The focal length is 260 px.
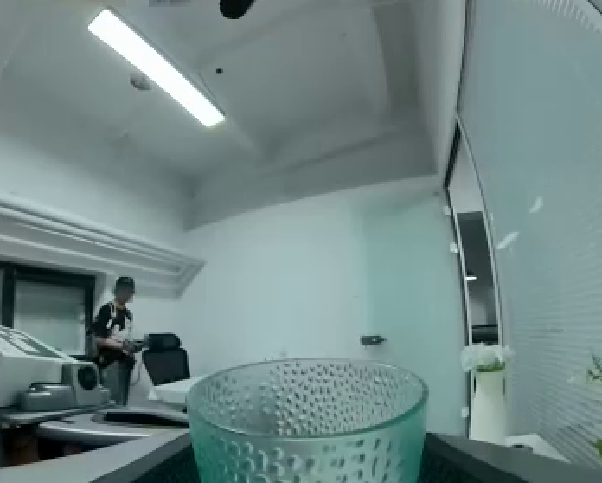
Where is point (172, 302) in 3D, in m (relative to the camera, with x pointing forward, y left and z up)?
(2.983, 1.604, -0.694)

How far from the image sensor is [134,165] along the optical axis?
2.771 meters

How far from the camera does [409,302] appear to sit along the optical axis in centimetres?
205.5

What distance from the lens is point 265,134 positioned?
120.96 inches

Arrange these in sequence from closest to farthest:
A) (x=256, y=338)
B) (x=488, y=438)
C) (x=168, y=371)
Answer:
(x=488, y=438) → (x=168, y=371) → (x=256, y=338)

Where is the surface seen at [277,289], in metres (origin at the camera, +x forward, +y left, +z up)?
(2.559, 0.236, -0.477)

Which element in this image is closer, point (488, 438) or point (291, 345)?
point (488, 438)

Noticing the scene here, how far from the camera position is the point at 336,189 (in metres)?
2.667

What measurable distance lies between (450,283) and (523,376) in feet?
4.204

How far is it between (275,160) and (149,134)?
1446 mm

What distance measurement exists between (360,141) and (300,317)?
1946 mm

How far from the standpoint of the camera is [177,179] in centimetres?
334.2

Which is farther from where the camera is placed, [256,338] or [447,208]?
[256,338]

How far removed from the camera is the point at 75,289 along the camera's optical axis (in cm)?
221.3

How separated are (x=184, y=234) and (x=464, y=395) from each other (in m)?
3.552

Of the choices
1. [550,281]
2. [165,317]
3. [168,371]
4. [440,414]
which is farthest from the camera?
[165,317]

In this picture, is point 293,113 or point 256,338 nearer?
point 256,338

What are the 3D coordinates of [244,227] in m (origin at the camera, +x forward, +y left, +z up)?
(2.956, 0.632, 0.166)

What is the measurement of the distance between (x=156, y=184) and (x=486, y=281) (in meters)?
3.672

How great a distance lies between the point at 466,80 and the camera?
1186 millimetres

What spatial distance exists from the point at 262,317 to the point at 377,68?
2614mm

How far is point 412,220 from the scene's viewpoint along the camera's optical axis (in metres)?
2.263

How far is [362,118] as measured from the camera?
284.9 cm
